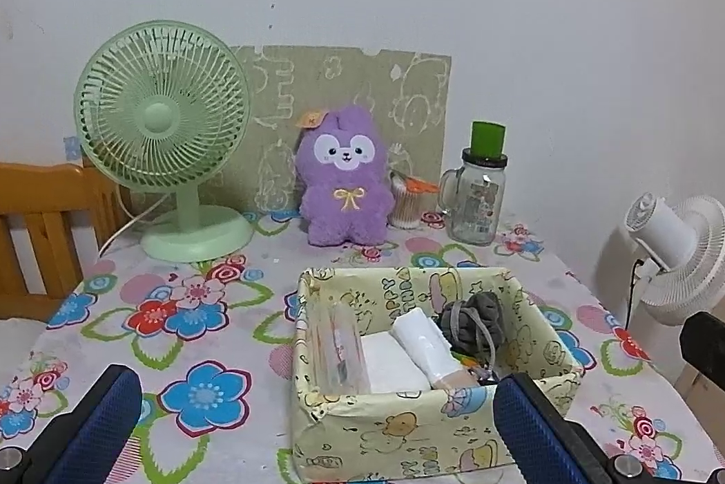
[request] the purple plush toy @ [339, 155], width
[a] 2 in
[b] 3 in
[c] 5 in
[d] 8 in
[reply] c
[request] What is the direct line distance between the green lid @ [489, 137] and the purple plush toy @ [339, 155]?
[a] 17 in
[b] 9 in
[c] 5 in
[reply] b
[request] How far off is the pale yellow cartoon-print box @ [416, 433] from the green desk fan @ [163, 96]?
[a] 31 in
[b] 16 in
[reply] b
